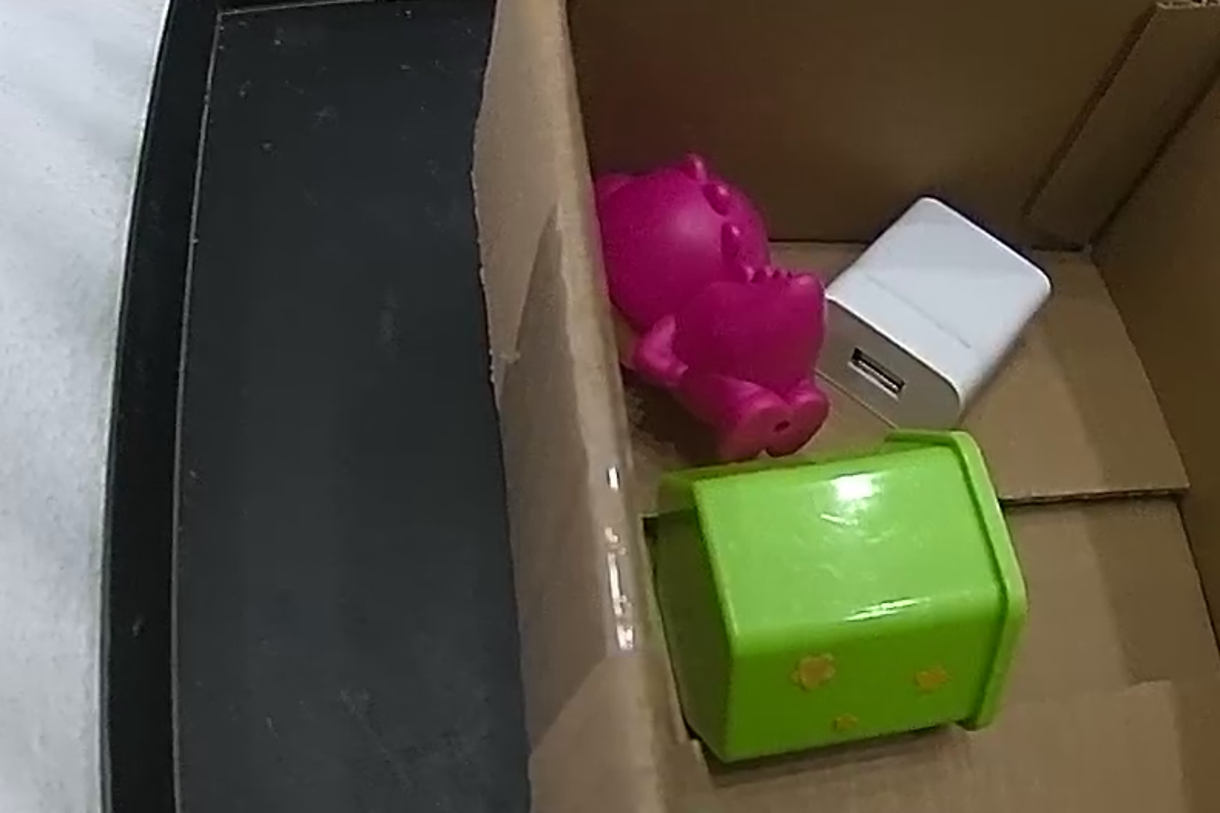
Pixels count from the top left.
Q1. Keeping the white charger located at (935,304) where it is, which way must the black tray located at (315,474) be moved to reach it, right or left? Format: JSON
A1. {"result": "right"}

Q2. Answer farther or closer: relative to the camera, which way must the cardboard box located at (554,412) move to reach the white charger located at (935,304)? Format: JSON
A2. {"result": "farther"}

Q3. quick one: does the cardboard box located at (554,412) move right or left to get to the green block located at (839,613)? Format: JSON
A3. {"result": "right"}

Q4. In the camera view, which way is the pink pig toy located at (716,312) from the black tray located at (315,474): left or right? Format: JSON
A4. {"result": "right"}

